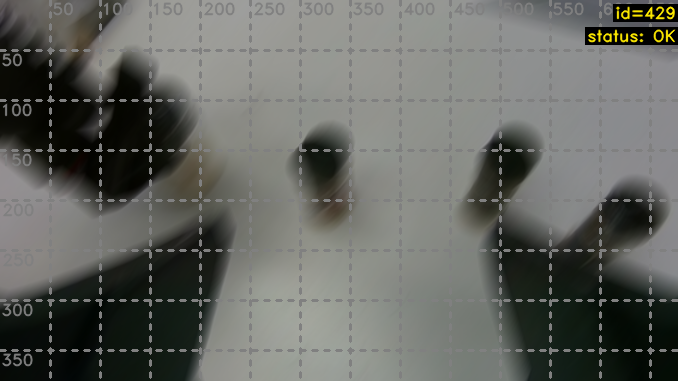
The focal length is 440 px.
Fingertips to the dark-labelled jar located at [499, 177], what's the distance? About 229 mm
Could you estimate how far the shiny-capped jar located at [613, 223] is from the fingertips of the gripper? About 255 mm
